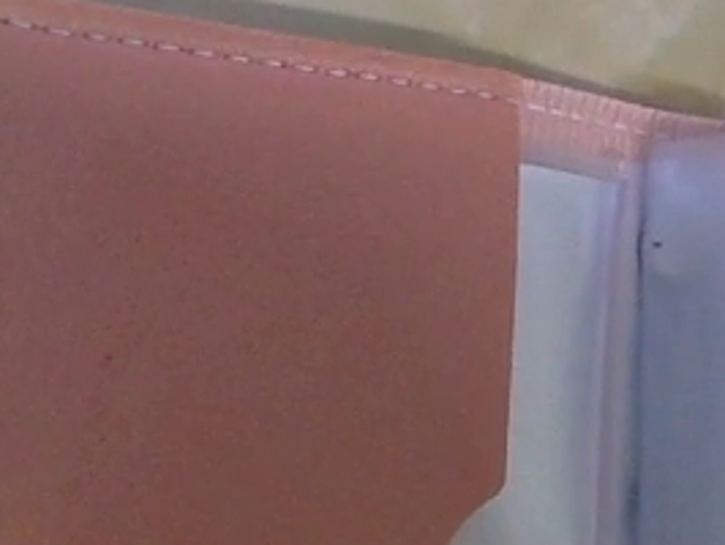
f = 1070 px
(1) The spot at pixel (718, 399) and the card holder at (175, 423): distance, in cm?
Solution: 6 cm
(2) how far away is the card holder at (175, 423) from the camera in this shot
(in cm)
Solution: 9 cm
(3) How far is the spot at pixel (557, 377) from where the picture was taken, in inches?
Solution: 4 in
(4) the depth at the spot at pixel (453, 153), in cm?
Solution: 10 cm
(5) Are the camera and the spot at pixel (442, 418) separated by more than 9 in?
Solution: no
